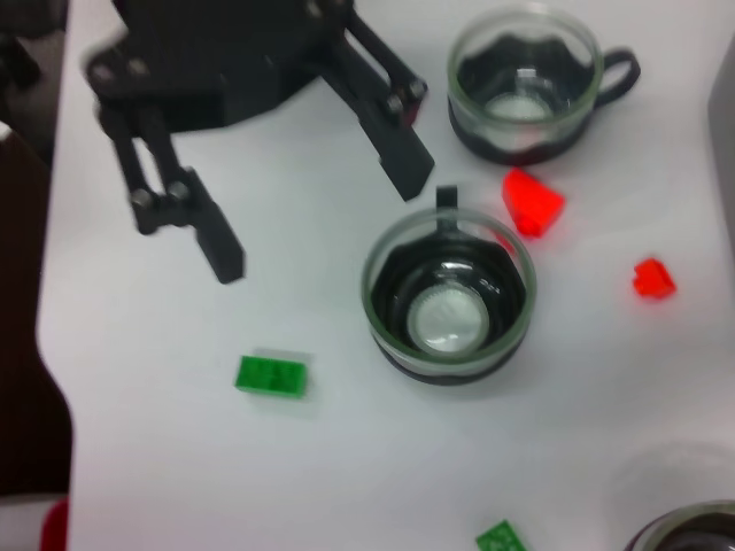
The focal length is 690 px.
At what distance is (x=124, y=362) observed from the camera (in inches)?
13.73

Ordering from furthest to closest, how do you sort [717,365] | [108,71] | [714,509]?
[717,365] > [714,509] > [108,71]

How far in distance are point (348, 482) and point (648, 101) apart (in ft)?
0.832

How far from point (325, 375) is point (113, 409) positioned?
0.104 metres

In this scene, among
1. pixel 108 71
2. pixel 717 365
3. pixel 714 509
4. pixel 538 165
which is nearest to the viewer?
pixel 108 71

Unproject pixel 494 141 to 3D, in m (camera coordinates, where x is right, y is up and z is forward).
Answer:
(0.059, 0.068, 0.344)

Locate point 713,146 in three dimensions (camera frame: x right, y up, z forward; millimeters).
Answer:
(169, 66, 350)

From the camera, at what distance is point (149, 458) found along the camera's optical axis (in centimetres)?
32.7

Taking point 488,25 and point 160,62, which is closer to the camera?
point 160,62

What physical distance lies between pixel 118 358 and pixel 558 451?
0.216m

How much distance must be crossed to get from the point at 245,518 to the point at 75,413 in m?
0.101

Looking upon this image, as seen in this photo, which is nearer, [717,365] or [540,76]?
[717,365]

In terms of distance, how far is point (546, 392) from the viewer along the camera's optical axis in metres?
0.318

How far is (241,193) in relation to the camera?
383 mm

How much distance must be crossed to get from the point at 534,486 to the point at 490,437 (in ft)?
0.088

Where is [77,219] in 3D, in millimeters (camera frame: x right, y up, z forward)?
(-164, 33, 388)

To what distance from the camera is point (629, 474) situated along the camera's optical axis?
0.300 meters

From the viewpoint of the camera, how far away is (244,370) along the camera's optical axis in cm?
32.9

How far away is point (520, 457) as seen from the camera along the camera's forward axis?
0.307 m

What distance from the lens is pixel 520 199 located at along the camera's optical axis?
347 mm

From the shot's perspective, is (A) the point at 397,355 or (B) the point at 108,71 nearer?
(B) the point at 108,71

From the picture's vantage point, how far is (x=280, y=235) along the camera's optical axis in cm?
36.8

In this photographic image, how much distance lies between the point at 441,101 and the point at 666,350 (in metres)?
0.179
